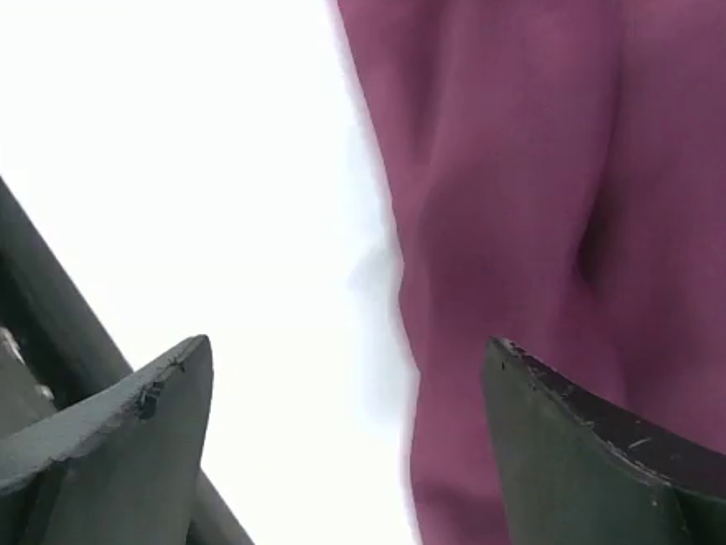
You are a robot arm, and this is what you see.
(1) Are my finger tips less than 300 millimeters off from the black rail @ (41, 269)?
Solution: Yes
